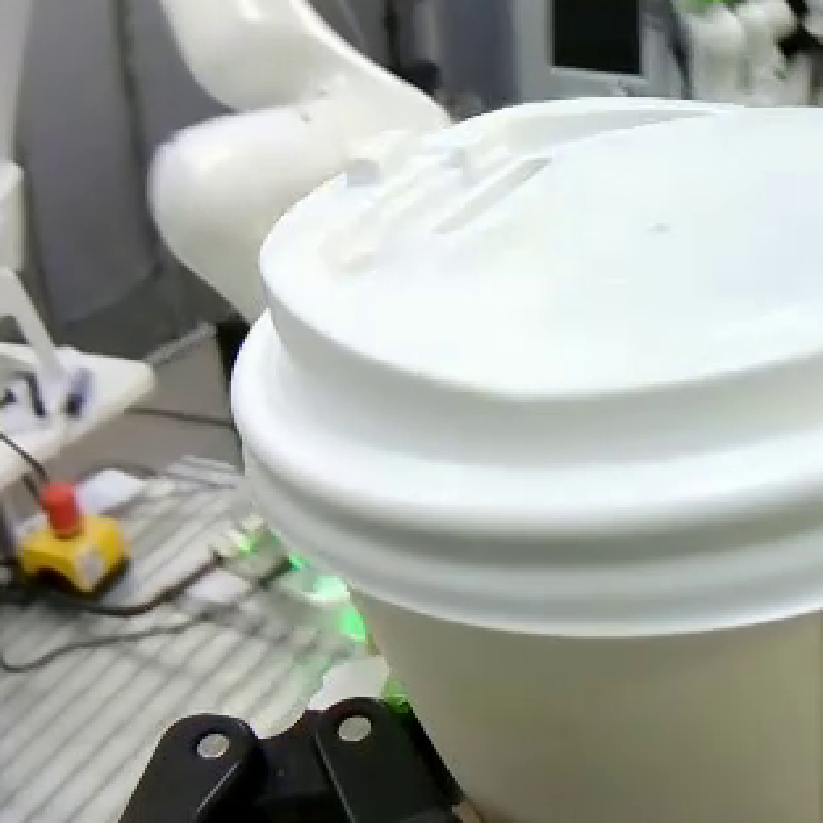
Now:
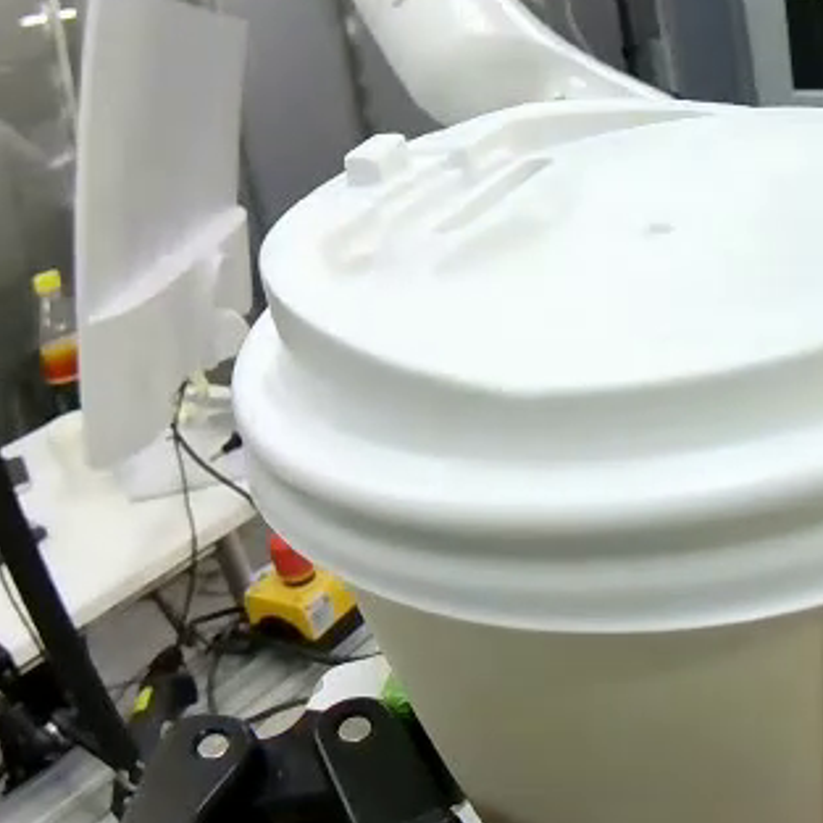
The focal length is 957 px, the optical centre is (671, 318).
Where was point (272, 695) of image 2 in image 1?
[50, 641]
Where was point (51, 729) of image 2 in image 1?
out of view
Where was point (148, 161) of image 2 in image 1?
out of view
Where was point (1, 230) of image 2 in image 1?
out of view
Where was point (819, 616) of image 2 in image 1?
on the gripper
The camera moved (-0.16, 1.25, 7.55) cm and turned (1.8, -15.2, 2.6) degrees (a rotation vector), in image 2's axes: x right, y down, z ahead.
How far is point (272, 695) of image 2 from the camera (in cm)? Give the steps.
In image 1: (50, 641)
Lens distortion: too large to triangulate
Depth by eye ≈ 69.7 cm
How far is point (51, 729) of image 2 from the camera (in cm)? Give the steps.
In image 1: out of view, so can't triangulate
Depth by eye ≈ 51.2 cm
